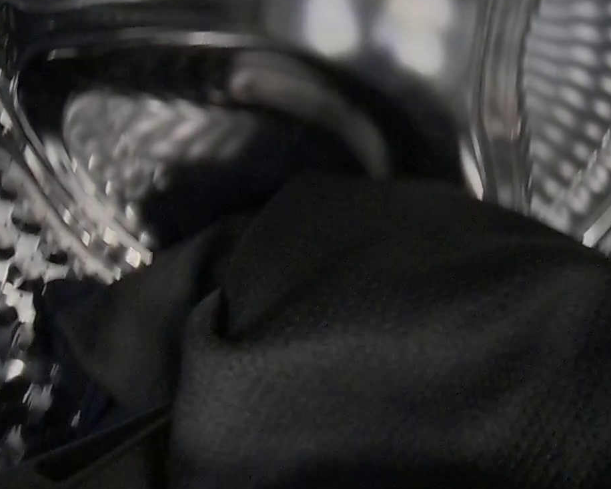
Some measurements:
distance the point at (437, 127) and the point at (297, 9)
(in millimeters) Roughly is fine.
The point at (297, 9) lies at a distance from the point at (437, 127) of about 92 mm.
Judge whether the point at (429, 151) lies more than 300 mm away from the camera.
no
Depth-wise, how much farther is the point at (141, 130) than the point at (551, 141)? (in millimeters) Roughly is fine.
Depth-wise, the point at (141, 130) exceeds the point at (551, 141) by 31 mm.
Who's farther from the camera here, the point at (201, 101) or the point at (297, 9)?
Comparing the point at (201, 101) with the point at (297, 9), the object at greater depth is the point at (201, 101).
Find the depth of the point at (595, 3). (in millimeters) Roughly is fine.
The point at (595, 3) appears at a camera distance of 118 mm.
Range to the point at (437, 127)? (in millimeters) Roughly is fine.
The camera's distance to the point at (437, 127) comes out to 166 mm.
